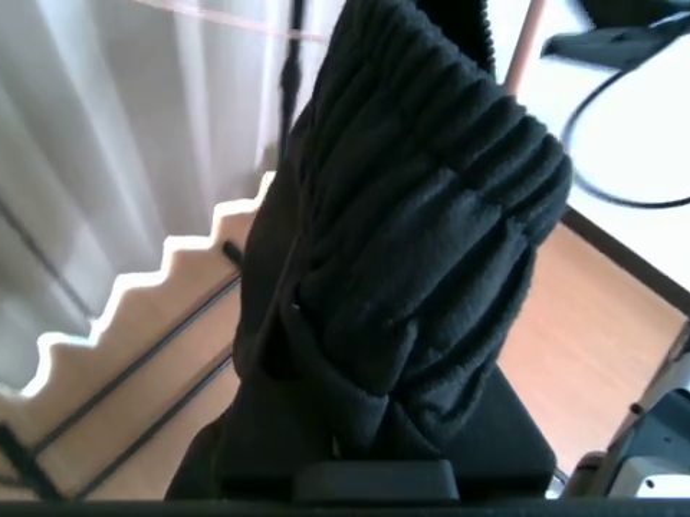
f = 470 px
Query: Guess how far the spot at pixel [82, 50] is from the lens.
A. 0.42 m B. 0.76 m C. 1.35 m D. 2.41 m
Result: B
Query: The spot at pixel [542, 320] or the spot at pixel [49, 371]: which one is farther away from the camera?
A. the spot at pixel [542, 320] B. the spot at pixel [49, 371]
Result: A
Query: Tell me whether the spot at pixel [17, 454] is closer to the camera than the spot at pixel [97, 351].
A. No B. Yes
Result: B
Query: In three-dimensional space, how far apart are the spot at pixel [17, 454] and the spot at pixel [13, 474]?
A. 0.10 m B. 0.01 m C. 0.05 m D. 0.02 m
Result: C
